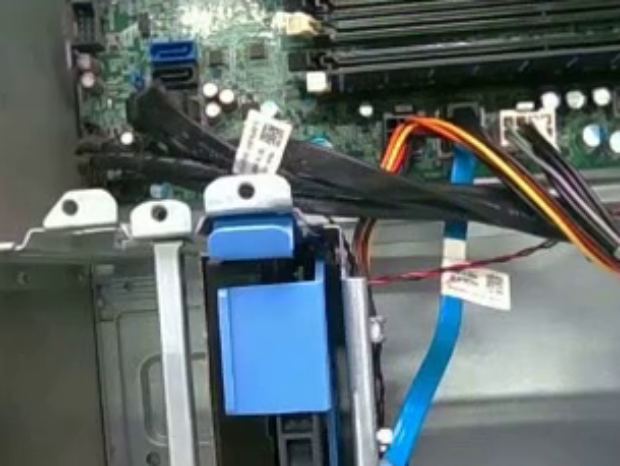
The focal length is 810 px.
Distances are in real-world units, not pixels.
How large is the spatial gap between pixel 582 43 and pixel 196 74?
5.47 inches

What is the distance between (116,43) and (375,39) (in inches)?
3.79

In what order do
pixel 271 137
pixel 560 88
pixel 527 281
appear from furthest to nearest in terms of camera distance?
pixel 527 281
pixel 560 88
pixel 271 137

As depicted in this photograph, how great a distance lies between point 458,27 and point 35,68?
0.15 m

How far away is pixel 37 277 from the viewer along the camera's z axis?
257 mm

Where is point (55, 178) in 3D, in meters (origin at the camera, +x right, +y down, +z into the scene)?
(-0.084, -0.018, 0.268)

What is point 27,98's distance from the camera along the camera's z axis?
0.25m

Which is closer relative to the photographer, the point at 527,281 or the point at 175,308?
the point at 175,308

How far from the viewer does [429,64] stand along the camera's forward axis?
0.29 meters

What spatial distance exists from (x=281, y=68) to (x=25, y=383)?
14.7 centimetres

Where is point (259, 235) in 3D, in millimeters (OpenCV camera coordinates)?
(-10, 1, 159)

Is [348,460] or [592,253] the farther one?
[592,253]

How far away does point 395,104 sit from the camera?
300 mm

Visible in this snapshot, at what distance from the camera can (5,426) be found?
0.21 metres

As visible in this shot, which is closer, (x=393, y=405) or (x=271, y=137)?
(x=271, y=137)

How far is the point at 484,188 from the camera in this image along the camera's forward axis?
256mm

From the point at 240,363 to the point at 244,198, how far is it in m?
0.03

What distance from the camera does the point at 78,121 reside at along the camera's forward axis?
0.30 m

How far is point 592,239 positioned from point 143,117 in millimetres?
145

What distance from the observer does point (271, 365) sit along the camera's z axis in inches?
6.35

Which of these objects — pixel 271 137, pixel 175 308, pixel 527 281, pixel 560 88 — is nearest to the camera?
pixel 175 308

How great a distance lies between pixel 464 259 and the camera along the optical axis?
256mm

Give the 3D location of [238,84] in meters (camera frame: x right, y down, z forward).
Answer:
(-0.027, -0.054, 0.306)
